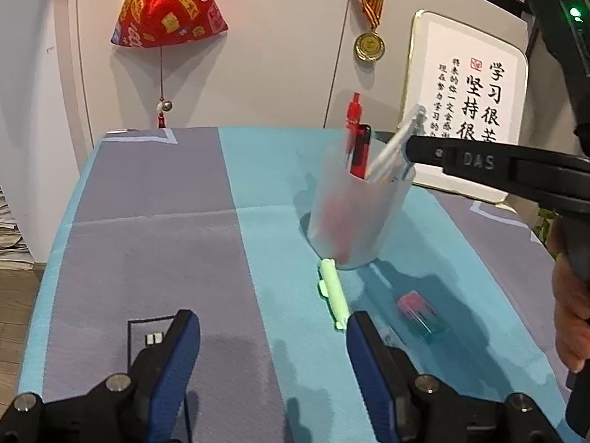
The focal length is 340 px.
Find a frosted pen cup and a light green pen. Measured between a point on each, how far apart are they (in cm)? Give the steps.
Frosted pen cup: pixel (352, 218), depth ≈ 25.5 cm
Light green pen: pixel (331, 287), depth ≈ 26.4 cm
Gap in the image plane ≈ 5.7 cm
Depth gap = 26.4 − 25.5 = 0.9 cm
Total distance = √(gap in the image plane² + depth gap²) = √(5.7² + 0.9²) = 5.8 cm
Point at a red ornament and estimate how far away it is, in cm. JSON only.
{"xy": [167, 6], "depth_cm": 36.7}
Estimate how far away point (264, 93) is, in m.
0.65
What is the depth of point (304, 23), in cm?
55.2
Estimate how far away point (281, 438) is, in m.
0.18
